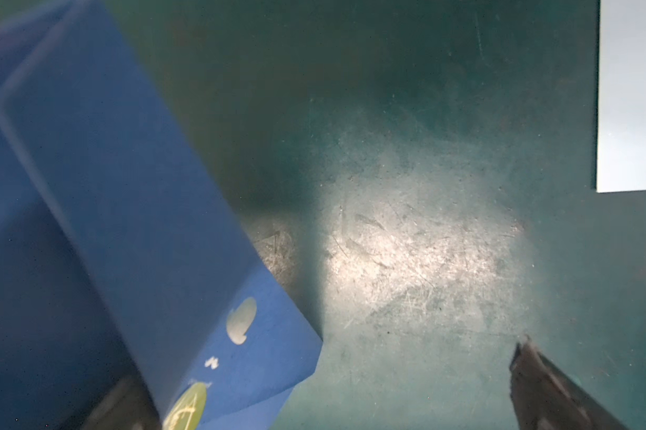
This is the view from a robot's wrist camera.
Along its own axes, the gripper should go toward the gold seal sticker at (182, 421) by 4.9 cm left and 3.1 cm down.
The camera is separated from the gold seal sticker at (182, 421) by 11.4 cm.
